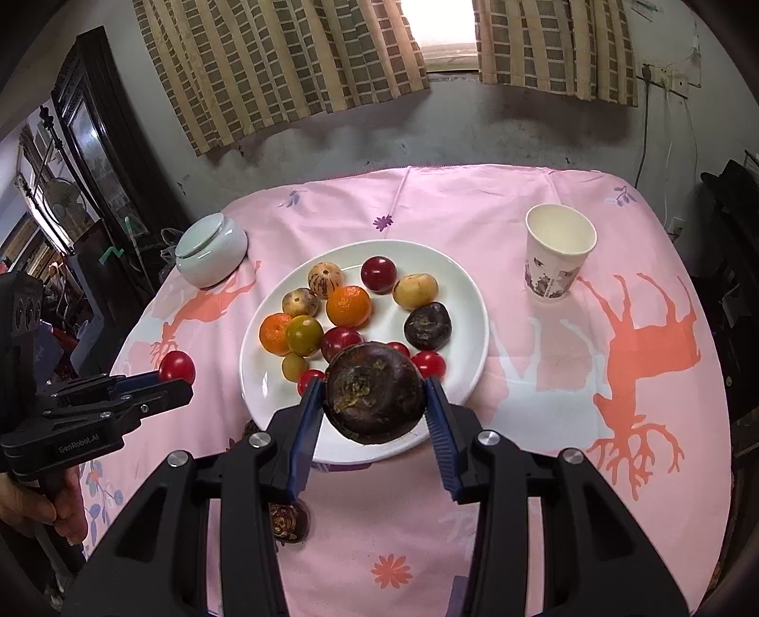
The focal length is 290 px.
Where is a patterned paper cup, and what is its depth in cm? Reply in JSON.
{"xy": [559, 236], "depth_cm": 25.0}
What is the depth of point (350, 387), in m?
0.11
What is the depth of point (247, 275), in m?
0.44
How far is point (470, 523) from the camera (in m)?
0.18
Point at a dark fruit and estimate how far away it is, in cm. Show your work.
Location: (375, 395)
Edges: (374, 341), (374, 443)
Span in the image = 443 - 341 = 102 px
Actual span ≈ 4.1 cm
Distance = focal length · actual span / span in the image = 290 · 4.1 / 102 = 11.7 cm
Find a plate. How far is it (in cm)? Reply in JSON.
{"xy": [267, 390], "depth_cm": 28.6}
